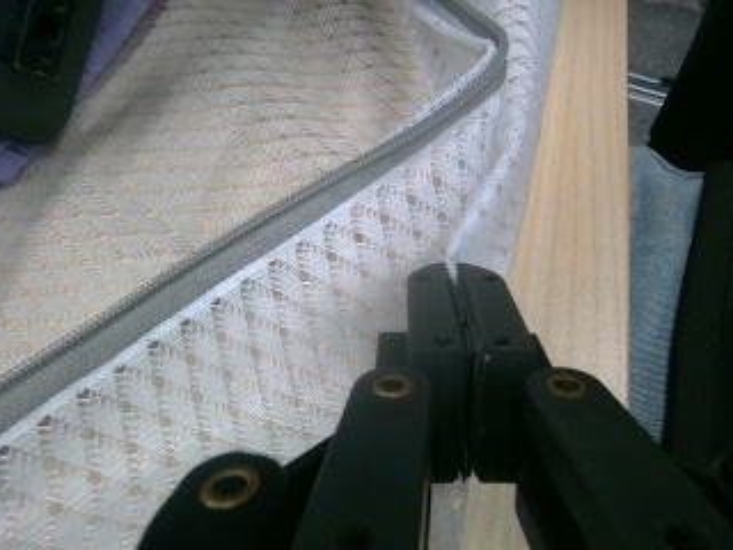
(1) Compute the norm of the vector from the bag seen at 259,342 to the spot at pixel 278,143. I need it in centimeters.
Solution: They're about 8.2 centimeters apart.
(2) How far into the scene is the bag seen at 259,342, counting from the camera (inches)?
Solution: It's 3.7 inches away.
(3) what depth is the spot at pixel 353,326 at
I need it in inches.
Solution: Approximately 3.9 inches.
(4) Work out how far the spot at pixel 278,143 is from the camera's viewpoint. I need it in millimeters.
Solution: About 157 millimeters.
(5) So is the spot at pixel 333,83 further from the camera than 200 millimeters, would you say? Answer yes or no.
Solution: no
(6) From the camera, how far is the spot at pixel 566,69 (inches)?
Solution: About 6.2 inches.
